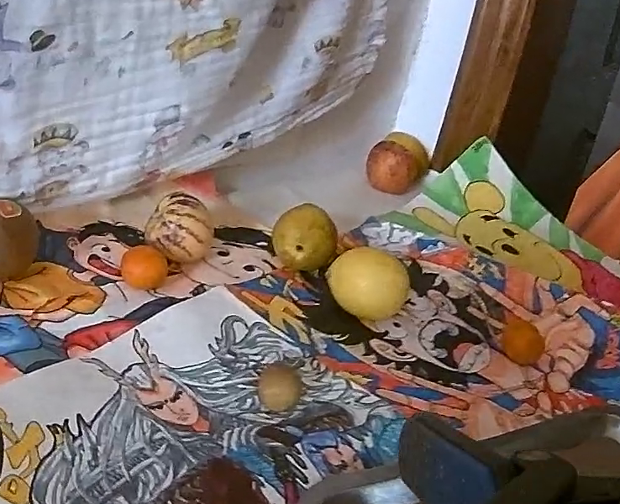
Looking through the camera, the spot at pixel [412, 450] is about 136 mm away.
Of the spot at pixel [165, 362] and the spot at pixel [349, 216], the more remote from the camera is the spot at pixel [349, 216].
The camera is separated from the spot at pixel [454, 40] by 784 mm.
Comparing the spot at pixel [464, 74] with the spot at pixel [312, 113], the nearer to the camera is the spot at pixel [312, 113].
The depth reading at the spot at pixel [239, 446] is 323 mm.
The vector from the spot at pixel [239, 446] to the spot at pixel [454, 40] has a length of 643 mm.
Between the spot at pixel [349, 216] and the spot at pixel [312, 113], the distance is 116 mm.
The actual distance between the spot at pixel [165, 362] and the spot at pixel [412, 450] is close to 257 mm.
